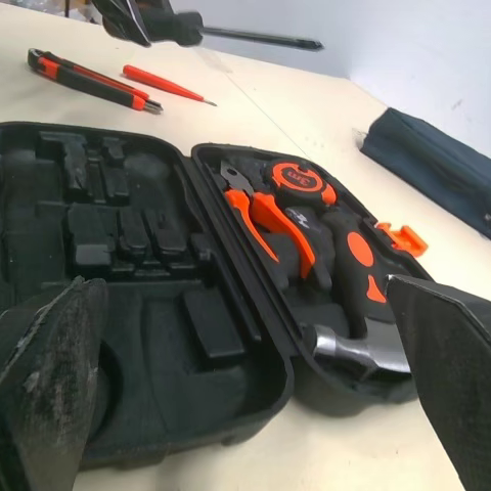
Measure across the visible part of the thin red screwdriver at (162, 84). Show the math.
Physical span ≈ 12.3 cm
Opposite edges: (122, 69), (215, 105)
Span in the image = √((215 − 122)² + (105 − 69)²) = 100 px
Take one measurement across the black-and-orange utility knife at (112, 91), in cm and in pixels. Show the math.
Physical span ≈ 15.1 cm
Opposite edges: (28, 56), (160, 112)
Span in the image = √((160 − 28)² + (112 − 56)²) = 143 px
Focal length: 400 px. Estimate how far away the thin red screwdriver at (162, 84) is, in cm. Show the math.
Depth = focal length × physical span / span in the image = 400 × 12.3 / 100 = 49.2 cm
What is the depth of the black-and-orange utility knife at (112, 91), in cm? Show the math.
Depth = focal length × physical span / span in the image = 400 × 15.1 / 143 = 42.2 cm
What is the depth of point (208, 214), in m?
0.271
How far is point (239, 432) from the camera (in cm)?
16.2
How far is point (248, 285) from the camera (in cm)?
22.8
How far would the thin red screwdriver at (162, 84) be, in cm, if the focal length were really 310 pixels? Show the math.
Depth = focal length × physical span / span in the image = 310 × 12.3 / 100 = 38.1 cm
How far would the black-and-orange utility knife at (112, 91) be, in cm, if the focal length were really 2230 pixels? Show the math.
Depth = focal length × physical span / span in the image = 2230 × 15.1 / 143 = 235.5 cm
